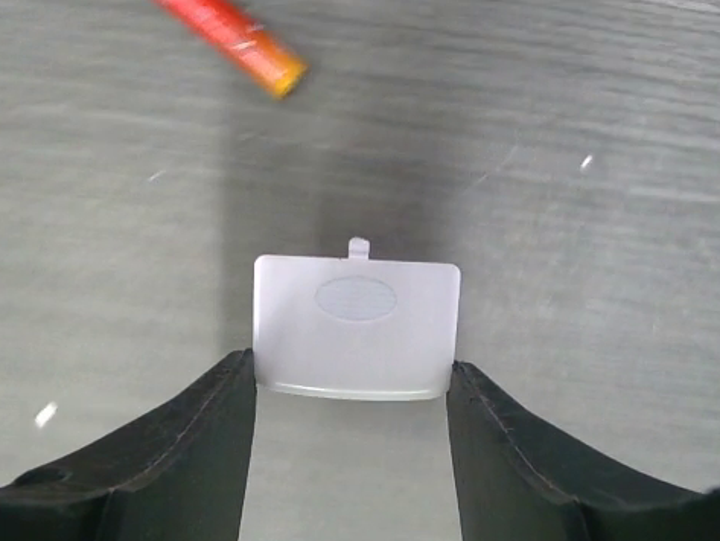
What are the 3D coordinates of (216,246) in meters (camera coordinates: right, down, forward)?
(-0.040, -0.007, 0.166)

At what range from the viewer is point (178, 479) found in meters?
0.080

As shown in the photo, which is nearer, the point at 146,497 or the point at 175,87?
the point at 146,497

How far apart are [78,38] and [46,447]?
12.2 centimetres

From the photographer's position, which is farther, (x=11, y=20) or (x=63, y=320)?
(x=63, y=320)

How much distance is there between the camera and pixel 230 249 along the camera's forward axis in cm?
16.7

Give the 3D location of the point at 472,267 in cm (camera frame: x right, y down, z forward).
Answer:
(3.1, -0.1, 16.5)

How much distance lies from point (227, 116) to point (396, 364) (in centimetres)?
7.8

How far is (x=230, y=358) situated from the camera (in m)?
0.138

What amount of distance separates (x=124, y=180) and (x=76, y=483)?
0.111 m

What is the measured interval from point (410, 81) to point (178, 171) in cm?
6.6

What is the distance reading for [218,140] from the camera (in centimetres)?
15.9

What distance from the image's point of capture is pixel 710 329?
0.168 metres

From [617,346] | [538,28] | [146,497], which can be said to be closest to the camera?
[146,497]

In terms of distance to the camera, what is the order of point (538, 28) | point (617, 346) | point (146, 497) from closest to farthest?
point (146, 497) → point (538, 28) → point (617, 346)

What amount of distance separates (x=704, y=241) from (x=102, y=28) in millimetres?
168

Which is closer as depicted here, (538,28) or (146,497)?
(146,497)

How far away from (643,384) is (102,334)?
0.524ft

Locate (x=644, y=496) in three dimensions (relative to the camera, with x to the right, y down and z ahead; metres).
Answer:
(0.031, 0.025, 0.064)

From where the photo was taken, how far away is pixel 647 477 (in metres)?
0.075

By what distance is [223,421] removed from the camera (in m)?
0.104

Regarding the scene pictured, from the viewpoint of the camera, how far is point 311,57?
0.502ft

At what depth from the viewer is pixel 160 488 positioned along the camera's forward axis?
7.2cm
